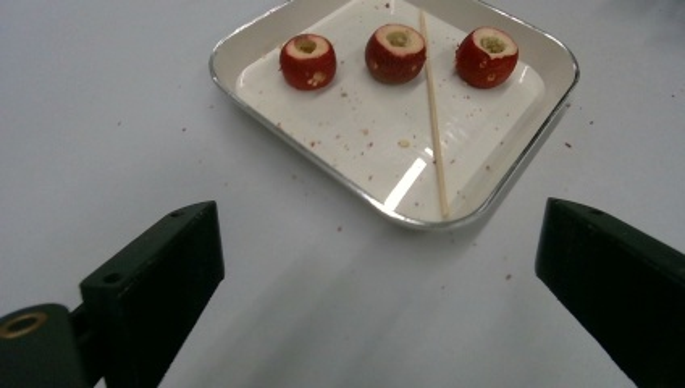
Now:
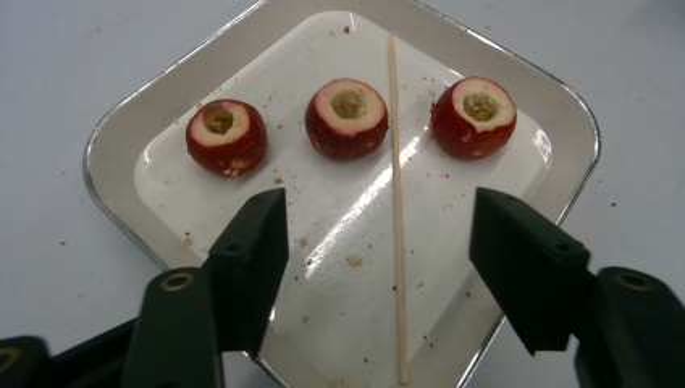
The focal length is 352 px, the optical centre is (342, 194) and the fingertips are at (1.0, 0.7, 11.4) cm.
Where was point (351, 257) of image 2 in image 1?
[401, 142]
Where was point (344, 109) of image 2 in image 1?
[394, 43]
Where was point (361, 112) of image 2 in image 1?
[407, 45]
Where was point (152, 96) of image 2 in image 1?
[251, 33]
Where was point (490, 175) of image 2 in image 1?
[499, 99]
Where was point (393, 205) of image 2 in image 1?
[430, 112]
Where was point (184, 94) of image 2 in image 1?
[271, 37]
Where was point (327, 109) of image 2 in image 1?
[384, 40]
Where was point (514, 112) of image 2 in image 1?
[516, 48]
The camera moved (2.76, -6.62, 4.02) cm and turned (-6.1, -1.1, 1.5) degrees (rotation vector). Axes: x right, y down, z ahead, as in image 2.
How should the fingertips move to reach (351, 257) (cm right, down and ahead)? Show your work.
In image 1: (401, 142)
Lens distortion: small
Without the rotation = (401, 142) rotated by (6.1, 1.1, -1.5) degrees = (407, 101)
Parallax in y = 101 − 257 = -156 px
Pixels from centre = 101 − 194 = -93 px
Depth = (focal length × move down − pixels from centre × move ahead) / parallax = (352 × (-6.62) − (-93) × 4.02) / (-156) = (-2330.24 − (-373.86)) / (-156) = -1956.38 / (-156) = 12.5 cm
Right of the camera = (x − centre x) × depth / focal length = (351 − 342) × 12.5 / 352 = 0.3 cm
Down from the camera = (y − centre y) × depth / focal length = (257 − 194) × 12.5 / 352 = 2.2 cm
Offset = (right, down, depth) − fingertips = (0.3, 2.2, 12.5) − (1.0, 0.7, 11.4) = (-0.7, 1.5, 1.1) cm
Would closing now pinch that exact spot? no
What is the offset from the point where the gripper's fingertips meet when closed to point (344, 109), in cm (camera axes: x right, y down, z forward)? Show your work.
In image 1: (394, 43)
Lens distortion: small
Without the rotation = (394, 43) rotated by (6.1, 1.1, -1.5) degrees = (399, -6)
Parallax in y = -6 − 109 = -115 px
Pixels from centre = -6 − 194 = -200 px
Depth = (focal length × move down − pixels from centre × move ahead) / parallax = (352 × (-6.62) − (-200) × 4.02) / (-115) = (-2330.24 − (-804)) / (-115) = -1526.24 / (-115) = 13.3 cm
Right of the camera = (x − centre x) × depth / focal length = (344 − 342) × 13.3 / 352 = 0.1 cm
Down from the camera = (y − centre y) × depth / focal length = (109 − 194) × 13.3 / 352 = -3.2 cm
Offset = (right, down, depth) − fingertips = (0.1, -3.2, 13.3) − (1.0, 0.7, 11.4) = (-0.9, -3.9, 1.9) cm
Would closing now pinch that exact spot? no
